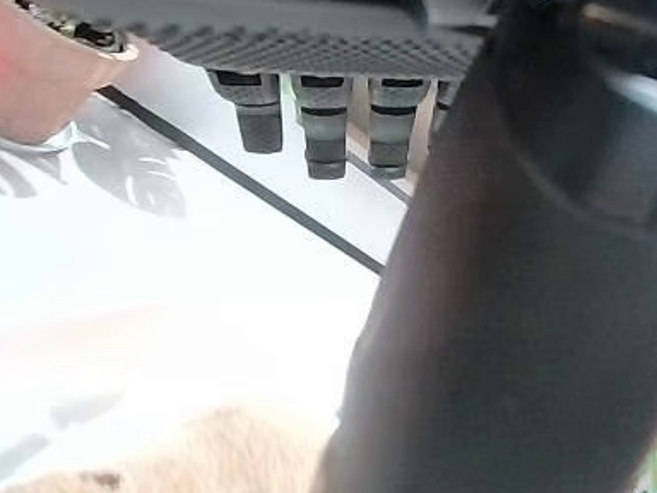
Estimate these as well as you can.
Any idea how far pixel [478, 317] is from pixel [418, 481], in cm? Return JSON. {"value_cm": 3.0}
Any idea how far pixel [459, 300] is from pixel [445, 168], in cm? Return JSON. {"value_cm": 1.6}
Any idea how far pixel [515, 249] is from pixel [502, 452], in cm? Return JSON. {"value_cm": 2.8}
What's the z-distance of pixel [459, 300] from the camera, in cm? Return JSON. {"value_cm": 6.1}
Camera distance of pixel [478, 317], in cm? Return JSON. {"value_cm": 6.0}
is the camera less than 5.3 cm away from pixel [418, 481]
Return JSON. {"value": false}
